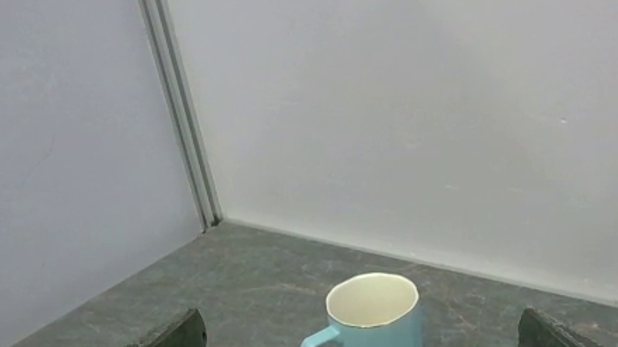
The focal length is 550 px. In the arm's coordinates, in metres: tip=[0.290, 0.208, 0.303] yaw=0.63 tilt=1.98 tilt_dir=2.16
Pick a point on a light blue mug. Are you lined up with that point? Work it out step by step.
Light blue mug: at (373, 339)
Spot straight below the gripper: below the picture
Error right in the picture ≈ -0.013 m
Error up in the picture ≈ 0.250 m
Picture right, in the arm's axes = (cos(yaw), sin(yaw)) = (cos(0.63), sin(0.63)) = (0.808, 0.589)
Picture up, in the arm's axes = (-sin(yaw), cos(yaw)) = (-0.589, 0.808)
Move = error right × picture right + error up × picture up = -0.013 × (0.808, 0.589) + 0.250 × (-0.589, 0.808) = (-0.158, 0.194) m
New position = tip + move = (0.290, 0.208) + (-0.158, 0.194) = (0.132, 0.402) m
Length of the move = √((-0.158)² + 0.194²) = 0.250 m
Lined up (within 0.02 m)? 0.250 ≥ 0.02, so no
